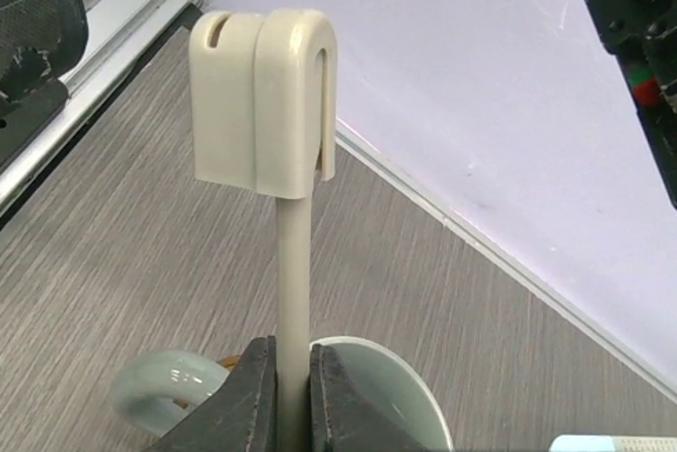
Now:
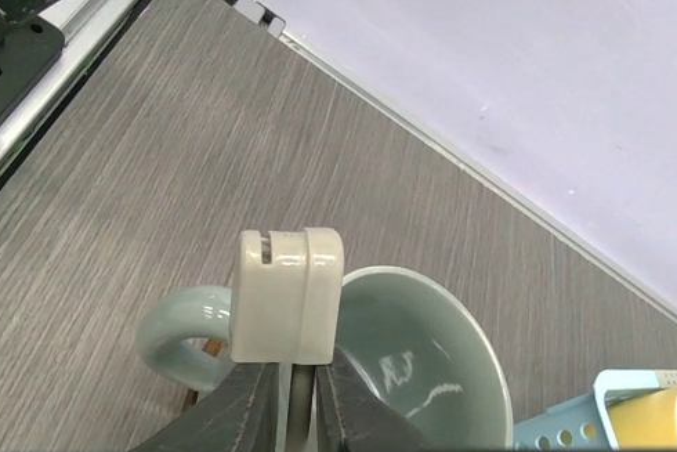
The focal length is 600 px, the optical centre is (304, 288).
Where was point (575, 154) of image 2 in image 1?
[557, 214]
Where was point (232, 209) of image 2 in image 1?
[217, 259]
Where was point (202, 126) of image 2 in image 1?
[194, 178]
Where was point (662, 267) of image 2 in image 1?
[640, 326]
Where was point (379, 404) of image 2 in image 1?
on the gripper
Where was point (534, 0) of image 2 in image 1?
[519, 71]
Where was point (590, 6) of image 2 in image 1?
[572, 79]
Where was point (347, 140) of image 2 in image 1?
[334, 194]
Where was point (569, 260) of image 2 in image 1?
[545, 317]
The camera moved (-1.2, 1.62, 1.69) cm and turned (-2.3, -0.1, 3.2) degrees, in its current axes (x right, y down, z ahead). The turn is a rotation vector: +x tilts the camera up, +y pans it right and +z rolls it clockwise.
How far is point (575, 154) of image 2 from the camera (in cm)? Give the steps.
Same point in image 1: (557, 214)
Lens distortion: small
With the camera's turn undone = (557, 214) rotated by (2.3, 0.1, -3.2) degrees = (555, 175)
Shift in y = 175 − 154 = 21 px
Pixels from centre = 175 − 288 = -113 px
Depth = (focal length × move down − pixels from centre × move ahead) / shift = (600 × 1.62 − (-113) × 1.69) / 21 = (972 − (-190.97)) / 21 = 1162.97 / 21 = 55.4 cm
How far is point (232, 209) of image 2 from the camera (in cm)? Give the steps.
Same point in image 1: (217, 259)
Lens distortion: small
With the camera's turn undone = (217, 259) rotated by (2.3, 0.1, -3.2) degrees = (216, 240)
Shift in y = 240 − 209 = 31 px
Pixels from centre = 240 − 288 = -48 px
Depth = (focal length × move down − pixels from centre × move ahead) / shift = (600 × 1.62 − (-48) × 1.69) / 31 = (972 − (-81.12)) / 31 = 1053.12 / 31 = 34.0 cm
